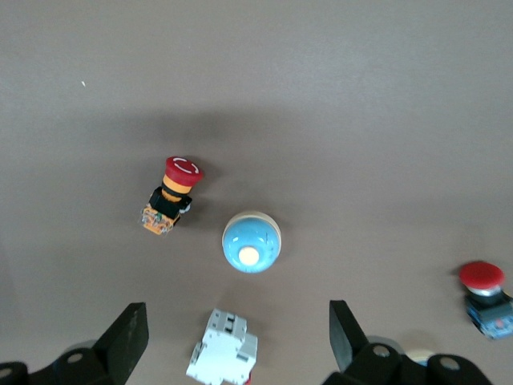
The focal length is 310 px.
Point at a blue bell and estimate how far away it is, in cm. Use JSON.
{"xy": [252, 242], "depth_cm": 30.5}
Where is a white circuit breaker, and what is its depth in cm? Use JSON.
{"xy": [225, 349], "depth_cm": 34.8}
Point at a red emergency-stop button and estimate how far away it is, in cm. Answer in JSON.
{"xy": [171, 204], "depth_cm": 30.9}
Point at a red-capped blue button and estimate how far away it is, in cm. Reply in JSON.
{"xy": [484, 297], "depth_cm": 31.7}
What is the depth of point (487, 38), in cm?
27.2
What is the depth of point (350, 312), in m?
0.134
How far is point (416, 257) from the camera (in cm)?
33.8
